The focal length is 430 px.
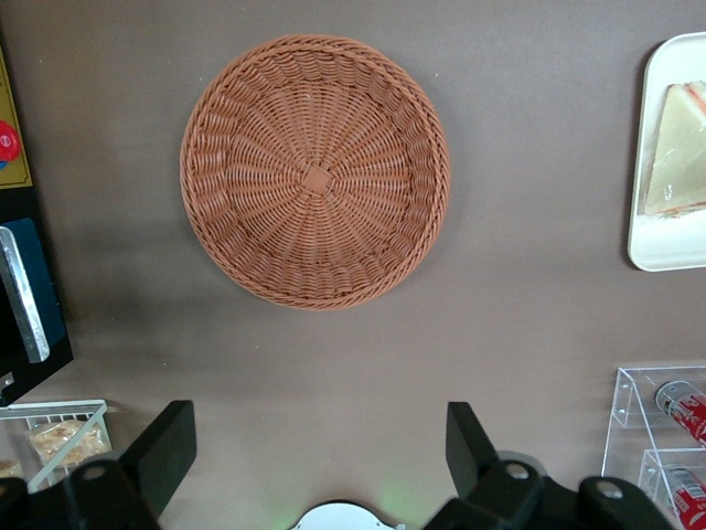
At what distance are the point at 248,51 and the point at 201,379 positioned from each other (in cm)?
42.9

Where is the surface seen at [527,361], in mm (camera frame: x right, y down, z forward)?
(236, 124, 585)

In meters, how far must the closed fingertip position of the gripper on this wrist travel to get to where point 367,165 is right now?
0.376

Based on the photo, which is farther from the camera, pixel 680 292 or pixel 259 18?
pixel 680 292

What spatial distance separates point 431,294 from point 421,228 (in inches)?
4.47

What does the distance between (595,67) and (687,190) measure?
0.575 feet

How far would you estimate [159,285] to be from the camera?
56.2 centimetres

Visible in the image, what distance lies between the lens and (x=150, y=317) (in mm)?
576

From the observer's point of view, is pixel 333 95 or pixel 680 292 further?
pixel 680 292

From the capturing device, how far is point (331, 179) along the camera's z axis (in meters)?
0.499

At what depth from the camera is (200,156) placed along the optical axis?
1.549ft

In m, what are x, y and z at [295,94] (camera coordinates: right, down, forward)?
(-0.068, -0.197, 0.477)

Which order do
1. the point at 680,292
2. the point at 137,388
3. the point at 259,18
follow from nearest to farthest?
1. the point at 259,18
2. the point at 680,292
3. the point at 137,388

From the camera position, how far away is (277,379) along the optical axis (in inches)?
23.71

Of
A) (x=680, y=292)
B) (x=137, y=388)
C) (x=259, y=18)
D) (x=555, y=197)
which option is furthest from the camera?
(x=137, y=388)

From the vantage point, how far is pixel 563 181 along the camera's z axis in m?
0.509

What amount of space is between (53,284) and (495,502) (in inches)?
23.36

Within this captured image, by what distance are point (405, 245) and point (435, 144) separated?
11.8cm

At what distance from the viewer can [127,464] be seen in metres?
0.113

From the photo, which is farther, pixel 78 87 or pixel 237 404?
pixel 237 404

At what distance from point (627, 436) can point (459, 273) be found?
0.362 meters

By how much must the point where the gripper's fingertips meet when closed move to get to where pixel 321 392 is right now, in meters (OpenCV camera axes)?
(-0.037, 0.120, 0.445)

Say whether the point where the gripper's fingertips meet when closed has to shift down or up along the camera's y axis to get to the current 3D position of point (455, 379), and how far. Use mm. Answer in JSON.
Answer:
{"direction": "down", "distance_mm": 99}

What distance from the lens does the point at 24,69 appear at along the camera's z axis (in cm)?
48.3

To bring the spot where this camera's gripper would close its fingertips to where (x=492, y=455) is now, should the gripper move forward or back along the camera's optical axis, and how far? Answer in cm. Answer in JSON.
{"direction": "back", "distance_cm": 4.9}

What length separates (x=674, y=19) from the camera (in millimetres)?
456

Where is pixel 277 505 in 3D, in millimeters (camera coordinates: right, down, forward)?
(-125, 371, 675)
